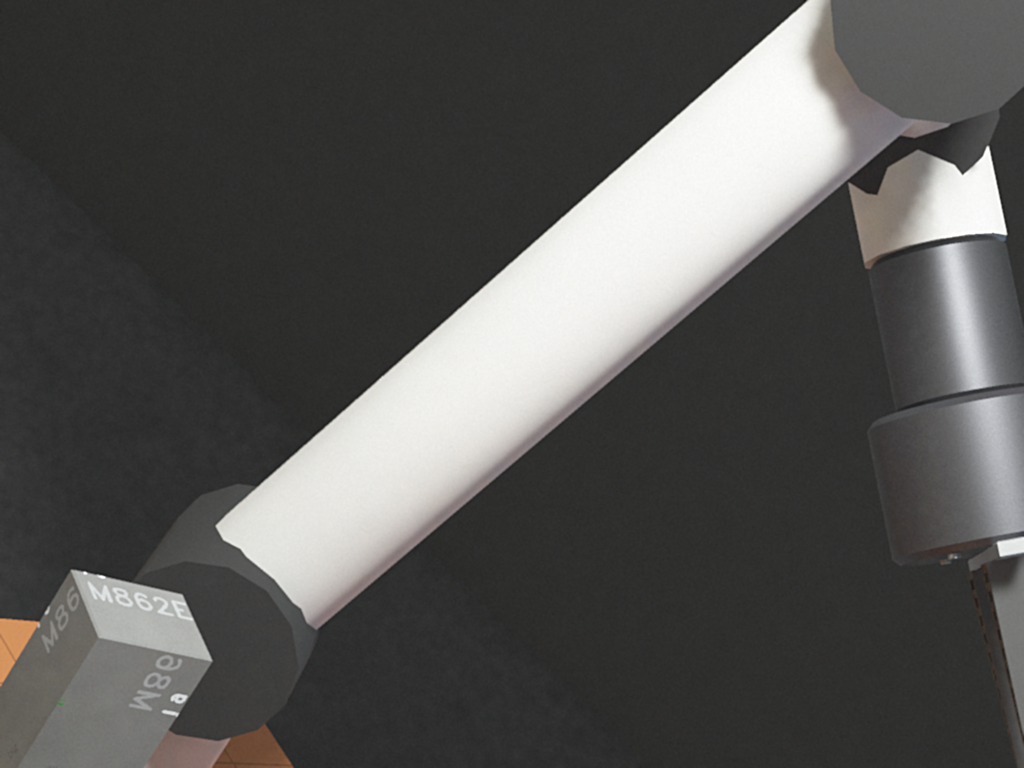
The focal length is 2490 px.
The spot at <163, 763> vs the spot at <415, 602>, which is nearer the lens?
The spot at <163, 763>
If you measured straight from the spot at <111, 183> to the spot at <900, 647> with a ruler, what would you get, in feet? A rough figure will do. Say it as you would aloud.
Five feet
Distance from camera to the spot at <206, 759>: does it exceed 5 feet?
No
